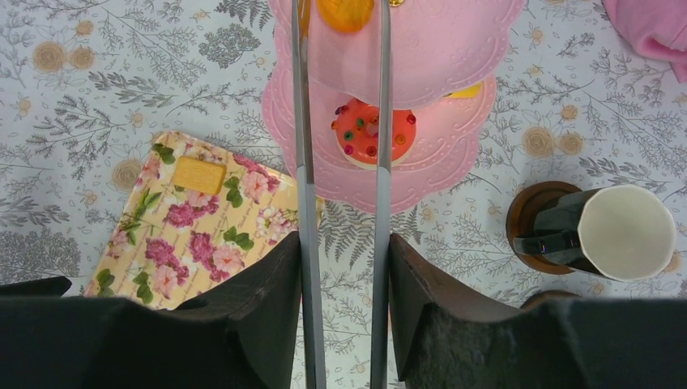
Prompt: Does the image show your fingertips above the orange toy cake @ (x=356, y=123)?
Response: no

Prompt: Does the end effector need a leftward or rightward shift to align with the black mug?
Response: right

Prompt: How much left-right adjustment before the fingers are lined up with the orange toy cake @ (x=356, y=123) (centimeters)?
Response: right by 0.9

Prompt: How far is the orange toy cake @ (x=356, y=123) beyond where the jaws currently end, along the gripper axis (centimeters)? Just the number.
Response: 14.7

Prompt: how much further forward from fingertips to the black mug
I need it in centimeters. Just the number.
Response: 8.4

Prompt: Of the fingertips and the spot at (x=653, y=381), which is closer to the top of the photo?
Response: the fingertips

